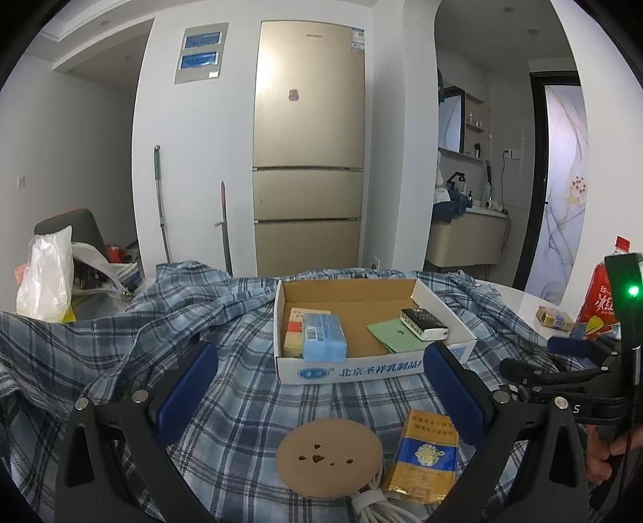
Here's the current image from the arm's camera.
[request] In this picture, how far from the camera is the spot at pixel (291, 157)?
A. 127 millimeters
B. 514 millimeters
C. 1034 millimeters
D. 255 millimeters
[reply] C.
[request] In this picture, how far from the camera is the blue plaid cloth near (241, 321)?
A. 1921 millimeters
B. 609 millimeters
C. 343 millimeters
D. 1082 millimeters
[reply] C.
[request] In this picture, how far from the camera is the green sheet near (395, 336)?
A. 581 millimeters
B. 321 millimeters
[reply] B.
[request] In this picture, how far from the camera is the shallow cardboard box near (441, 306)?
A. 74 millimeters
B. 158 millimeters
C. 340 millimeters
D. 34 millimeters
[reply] C.
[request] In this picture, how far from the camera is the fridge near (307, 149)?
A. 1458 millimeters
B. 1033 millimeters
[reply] B.
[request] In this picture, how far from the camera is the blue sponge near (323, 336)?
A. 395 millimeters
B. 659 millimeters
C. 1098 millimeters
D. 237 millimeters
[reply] D.
